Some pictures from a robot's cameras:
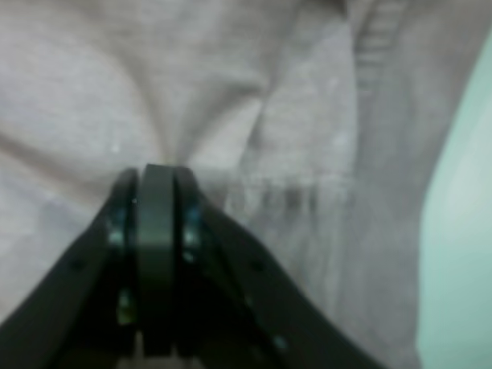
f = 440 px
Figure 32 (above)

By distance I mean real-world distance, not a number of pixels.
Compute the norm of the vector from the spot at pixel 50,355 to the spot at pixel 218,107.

90 mm

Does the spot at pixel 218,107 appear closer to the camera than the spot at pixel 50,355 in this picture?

nope

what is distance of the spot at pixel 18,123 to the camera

124 mm

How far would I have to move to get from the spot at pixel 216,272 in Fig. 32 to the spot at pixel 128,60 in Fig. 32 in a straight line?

79 mm

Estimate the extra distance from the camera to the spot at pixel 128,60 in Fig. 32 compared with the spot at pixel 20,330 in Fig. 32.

70 mm

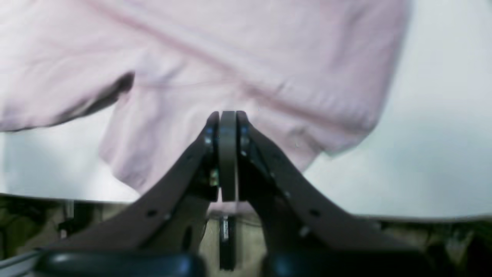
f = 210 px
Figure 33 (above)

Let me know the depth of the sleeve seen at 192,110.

221 mm

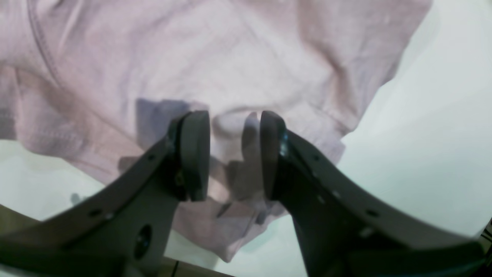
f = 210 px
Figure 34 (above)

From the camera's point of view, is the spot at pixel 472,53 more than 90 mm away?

yep

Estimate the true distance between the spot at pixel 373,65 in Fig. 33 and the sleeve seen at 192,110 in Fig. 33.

170 mm

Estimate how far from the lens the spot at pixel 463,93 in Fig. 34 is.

175 mm

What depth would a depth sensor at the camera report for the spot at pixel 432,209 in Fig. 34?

208 mm

